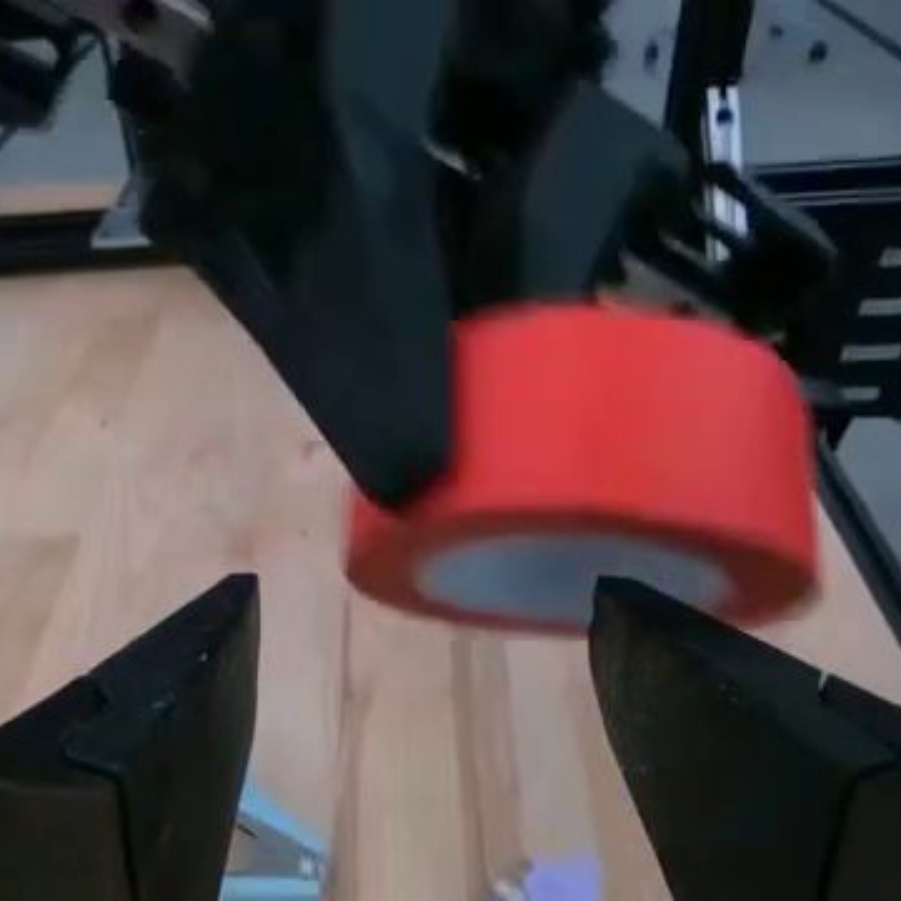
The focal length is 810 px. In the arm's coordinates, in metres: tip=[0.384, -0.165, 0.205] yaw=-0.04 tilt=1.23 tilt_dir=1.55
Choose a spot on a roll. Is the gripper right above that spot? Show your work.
Roll: at (576, 469)
Spot straight below the gripper: (418, 600)
Error right in the picture ≈ 0.014 m
Error up in the picture ≈ -0.009 m, after correcting for the viewing angle (in raw pixels, the point is above the landing spot)
Picture right, in the arm's axes = (cos(yaw), sin(yaw)) = (cos(-0.04), sin(-0.04)) = (0.999, -0.040)
Picture up, in the arm's axes = (-sin(yaw), cos(yaw)) = (0.040, 0.999)
Move = error right × picture right + error up × picture up = 0.014 × (0.999, -0.040) + (-0.009) × (0.040, 0.999) = (0.014, -0.010) m
Goal = tip + move = (0.384, -0.165) + (0.014, -0.010) = (0.398, -0.175) m
Length of the move = √(0.014² + (-0.010)²) = 0.017 m
Lined up (within 0.02 m)? 0.017 < 0.02, so yes
